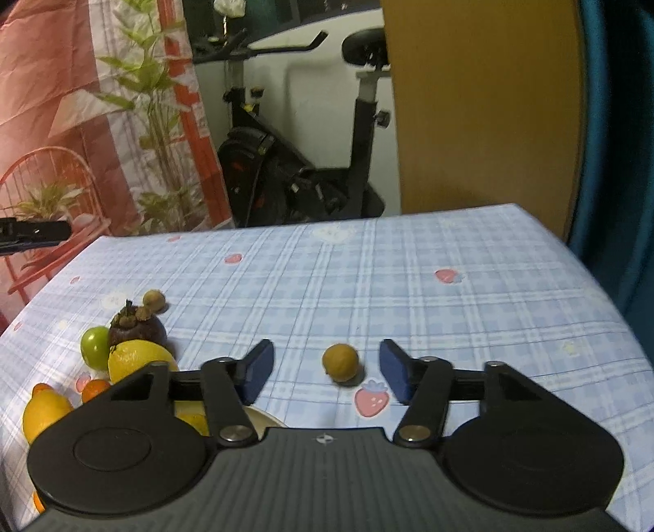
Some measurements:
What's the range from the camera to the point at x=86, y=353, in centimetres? 21.9 centimetres
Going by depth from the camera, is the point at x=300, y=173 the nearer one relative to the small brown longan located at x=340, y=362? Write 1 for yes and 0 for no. 0
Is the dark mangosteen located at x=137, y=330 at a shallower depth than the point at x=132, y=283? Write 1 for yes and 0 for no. 1
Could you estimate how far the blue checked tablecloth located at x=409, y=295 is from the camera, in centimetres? 27.5 centimetres
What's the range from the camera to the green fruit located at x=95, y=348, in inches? 8.7 inches
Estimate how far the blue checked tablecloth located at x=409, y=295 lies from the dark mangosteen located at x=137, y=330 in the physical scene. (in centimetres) 24.4 centimetres
